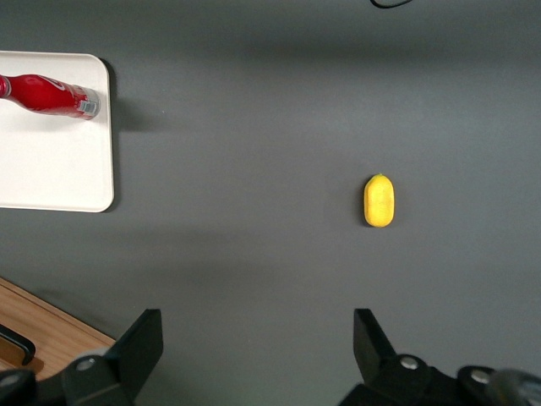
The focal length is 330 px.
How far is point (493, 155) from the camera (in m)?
0.545
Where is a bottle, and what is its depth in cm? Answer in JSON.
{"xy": [50, 95], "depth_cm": 44.5}
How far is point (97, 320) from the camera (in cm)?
62.3
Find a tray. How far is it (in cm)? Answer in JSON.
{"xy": [51, 169], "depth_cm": 57.7}
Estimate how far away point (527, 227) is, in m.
0.563
